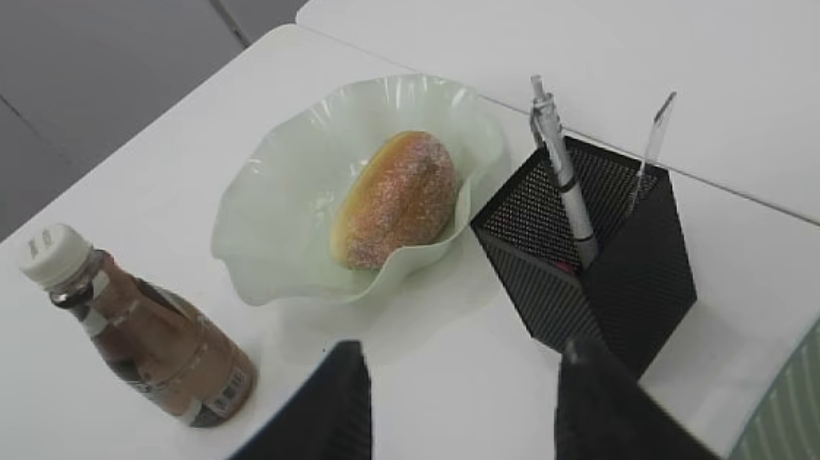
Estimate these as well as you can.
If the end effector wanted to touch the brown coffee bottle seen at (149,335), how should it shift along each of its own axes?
It's 0.173 meters to the left, 0.164 meters down and 0.252 meters forward.
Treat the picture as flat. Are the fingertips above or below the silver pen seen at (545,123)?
The fingertips appear below the silver pen seen at (545,123) in the picture.
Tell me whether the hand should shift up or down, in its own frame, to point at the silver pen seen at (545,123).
To aim directly at the silver pen seen at (545,123), the end effector must shift, in its own frame, down.
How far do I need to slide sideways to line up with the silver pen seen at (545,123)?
0.048 meters to the right, roughly.
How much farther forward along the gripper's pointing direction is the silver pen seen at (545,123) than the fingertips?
0.247 meters.
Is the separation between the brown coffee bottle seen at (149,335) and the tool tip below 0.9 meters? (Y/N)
Y
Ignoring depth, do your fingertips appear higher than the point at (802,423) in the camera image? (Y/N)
Y.
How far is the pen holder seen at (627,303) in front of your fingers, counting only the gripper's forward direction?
Approx. 0.197 meters.
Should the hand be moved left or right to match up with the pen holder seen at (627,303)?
Pretty sure it's right.
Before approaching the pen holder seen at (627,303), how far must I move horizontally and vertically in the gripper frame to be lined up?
The sideways and vertical offset from the gripper's axis to the pen holder seen at (627,303) is 0.085 meters to the right and 0.113 meters down.
